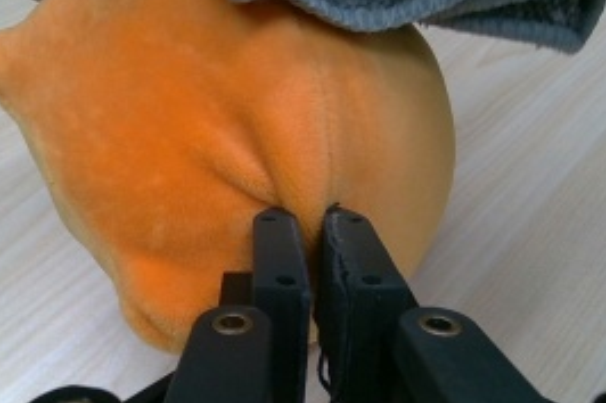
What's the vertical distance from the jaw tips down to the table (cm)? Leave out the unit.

8.0

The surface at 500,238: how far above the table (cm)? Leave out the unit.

0.0

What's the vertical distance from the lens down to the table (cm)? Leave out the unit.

17.7

